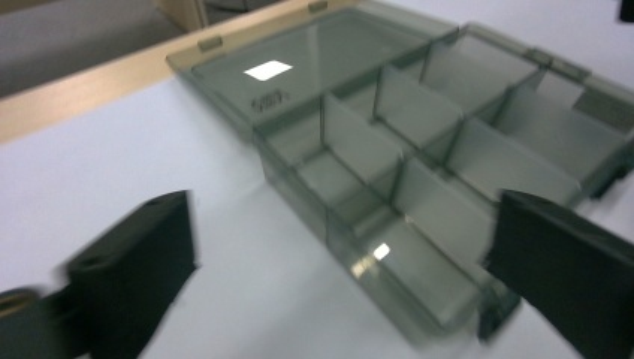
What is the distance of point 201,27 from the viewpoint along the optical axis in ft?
5.08

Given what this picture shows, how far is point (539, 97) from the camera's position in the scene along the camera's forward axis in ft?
0.61

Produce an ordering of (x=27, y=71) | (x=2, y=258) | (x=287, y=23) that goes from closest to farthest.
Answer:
(x=2, y=258) → (x=287, y=23) → (x=27, y=71)

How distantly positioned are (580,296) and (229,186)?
176mm

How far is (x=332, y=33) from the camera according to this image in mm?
318

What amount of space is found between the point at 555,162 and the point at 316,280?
0.517 feet

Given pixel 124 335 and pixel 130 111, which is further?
pixel 130 111

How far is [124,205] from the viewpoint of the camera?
0.629 ft

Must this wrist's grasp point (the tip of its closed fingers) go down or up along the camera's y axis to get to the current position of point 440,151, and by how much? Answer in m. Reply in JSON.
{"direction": "up", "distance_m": 0.023}

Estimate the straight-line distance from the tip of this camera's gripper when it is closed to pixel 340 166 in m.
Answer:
0.09

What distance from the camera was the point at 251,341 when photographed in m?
0.15

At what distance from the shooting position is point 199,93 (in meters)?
0.25

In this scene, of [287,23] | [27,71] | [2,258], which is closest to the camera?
[2,258]

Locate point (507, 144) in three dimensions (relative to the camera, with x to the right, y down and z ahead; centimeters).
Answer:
(9.7, -1.8, 16.4)

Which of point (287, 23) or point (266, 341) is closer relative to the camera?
point (266, 341)

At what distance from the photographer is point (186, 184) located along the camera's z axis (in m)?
0.20

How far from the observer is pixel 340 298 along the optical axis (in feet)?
0.52

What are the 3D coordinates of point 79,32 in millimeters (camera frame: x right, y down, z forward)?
(-1214, -757, 1648)

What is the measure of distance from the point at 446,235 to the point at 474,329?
1.76 inches

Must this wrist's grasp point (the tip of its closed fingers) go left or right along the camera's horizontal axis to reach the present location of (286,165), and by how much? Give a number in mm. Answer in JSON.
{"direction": "left", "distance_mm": 24}

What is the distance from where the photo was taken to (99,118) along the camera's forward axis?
239 millimetres

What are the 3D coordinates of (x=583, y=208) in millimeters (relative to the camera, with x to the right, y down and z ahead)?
(161, 17, 194)

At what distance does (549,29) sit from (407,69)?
22.3 cm

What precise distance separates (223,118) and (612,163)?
0.23 metres

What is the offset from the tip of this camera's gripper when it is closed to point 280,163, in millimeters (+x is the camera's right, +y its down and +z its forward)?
(-28, -15, 48)

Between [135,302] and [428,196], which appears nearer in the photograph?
[135,302]

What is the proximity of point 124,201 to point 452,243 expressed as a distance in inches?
7.36
